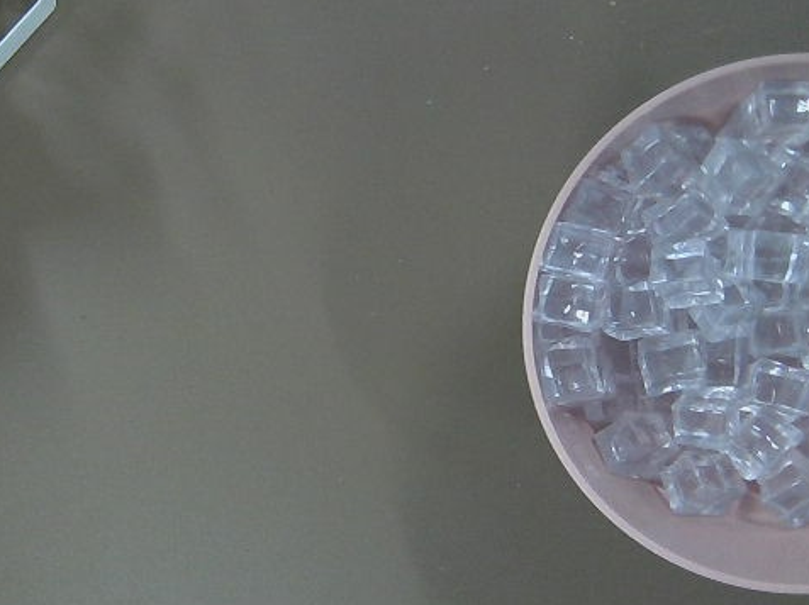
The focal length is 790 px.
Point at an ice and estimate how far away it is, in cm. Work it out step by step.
Location: (702, 485)
Edge pixels: (662, 482), (743, 482)
Apparent span = 743 − 662 = 81 px
Physical span ≈ 3.3 cm
Distance = focal length × physical span ÷ apparent span = 790 × 3.3 ÷ 81 = 32.2 cm
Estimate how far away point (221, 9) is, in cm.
40.8
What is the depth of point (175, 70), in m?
0.412
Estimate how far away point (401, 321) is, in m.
0.404
